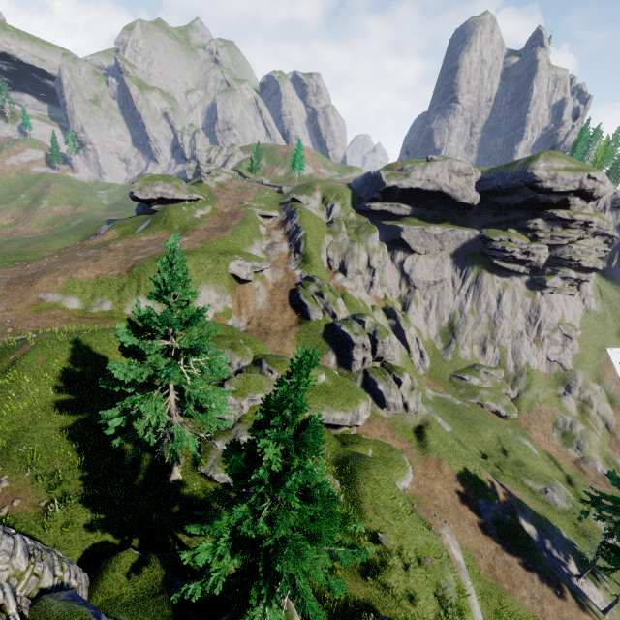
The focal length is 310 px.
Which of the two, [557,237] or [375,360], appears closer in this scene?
[375,360]

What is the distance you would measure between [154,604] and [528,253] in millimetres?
73132

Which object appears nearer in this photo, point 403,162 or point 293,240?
point 293,240

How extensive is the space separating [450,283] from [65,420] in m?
66.4

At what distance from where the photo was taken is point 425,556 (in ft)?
51.9

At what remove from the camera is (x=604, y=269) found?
7169 centimetres

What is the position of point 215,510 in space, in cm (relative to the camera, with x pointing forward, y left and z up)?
(1572, 479, -1014)

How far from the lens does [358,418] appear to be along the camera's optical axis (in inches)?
922

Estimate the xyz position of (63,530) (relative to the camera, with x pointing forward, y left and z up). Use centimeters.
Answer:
(1302, 1035, -925)

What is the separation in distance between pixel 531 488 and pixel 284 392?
46.7 meters

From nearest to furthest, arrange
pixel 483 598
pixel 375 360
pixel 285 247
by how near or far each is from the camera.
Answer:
pixel 483 598, pixel 375 360, pixel 285 247

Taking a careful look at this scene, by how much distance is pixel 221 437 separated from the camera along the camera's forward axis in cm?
1833

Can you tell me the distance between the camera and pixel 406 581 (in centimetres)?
1423

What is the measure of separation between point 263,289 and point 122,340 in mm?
30716

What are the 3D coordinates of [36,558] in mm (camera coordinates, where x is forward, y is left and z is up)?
(8445, 7456, -6769)

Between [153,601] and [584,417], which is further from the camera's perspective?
[584,417]

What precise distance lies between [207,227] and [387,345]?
3385cm

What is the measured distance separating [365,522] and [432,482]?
17101 millimetres

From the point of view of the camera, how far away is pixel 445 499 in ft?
92.4

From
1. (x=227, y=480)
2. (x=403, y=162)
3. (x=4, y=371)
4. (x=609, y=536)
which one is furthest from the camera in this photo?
(x=403, y=162)

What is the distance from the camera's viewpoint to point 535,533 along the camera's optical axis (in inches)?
1113

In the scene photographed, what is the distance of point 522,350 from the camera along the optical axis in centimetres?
6188

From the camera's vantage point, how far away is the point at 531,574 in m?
24.6
